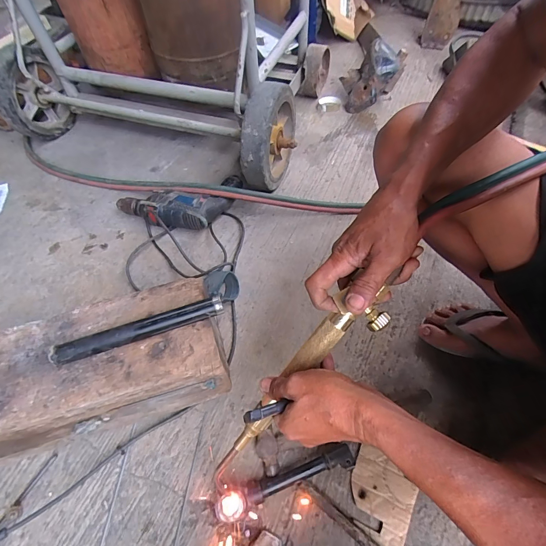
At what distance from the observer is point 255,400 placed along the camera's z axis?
1.858ft

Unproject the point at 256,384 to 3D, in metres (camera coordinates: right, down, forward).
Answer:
(-0.029, 0.199, 0.580)

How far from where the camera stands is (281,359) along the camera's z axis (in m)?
0.603

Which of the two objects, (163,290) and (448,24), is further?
(448,24)

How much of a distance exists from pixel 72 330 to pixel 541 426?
709mm

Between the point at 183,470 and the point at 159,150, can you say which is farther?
the point at 159,150

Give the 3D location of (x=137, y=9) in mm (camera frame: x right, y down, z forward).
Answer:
(-345, -671, 832)

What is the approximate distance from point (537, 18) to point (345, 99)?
844 millimetres

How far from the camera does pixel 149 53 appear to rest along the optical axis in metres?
0.913

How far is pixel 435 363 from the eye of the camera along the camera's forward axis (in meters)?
0.584

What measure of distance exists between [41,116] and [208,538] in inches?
47.04

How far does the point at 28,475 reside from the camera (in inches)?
20.41

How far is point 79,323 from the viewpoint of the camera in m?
0.486

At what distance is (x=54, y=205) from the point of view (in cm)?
86.7

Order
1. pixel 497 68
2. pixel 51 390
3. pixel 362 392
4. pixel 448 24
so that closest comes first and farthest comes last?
pixel 362 392 → pixel 497 68 → pixel 51 390 → pixel 448 24

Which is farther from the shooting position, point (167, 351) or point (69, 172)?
point (69, 172)

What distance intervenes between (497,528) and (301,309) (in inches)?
18.35

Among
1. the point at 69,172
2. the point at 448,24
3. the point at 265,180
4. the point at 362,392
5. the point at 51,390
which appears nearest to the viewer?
the point at 362,392

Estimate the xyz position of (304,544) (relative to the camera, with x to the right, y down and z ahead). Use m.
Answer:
(0.044, 0.379, 0.455)

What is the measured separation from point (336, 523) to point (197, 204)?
63.4cm

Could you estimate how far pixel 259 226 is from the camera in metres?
0.789

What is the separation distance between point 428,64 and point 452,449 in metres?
1.431

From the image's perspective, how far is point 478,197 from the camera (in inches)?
14.07
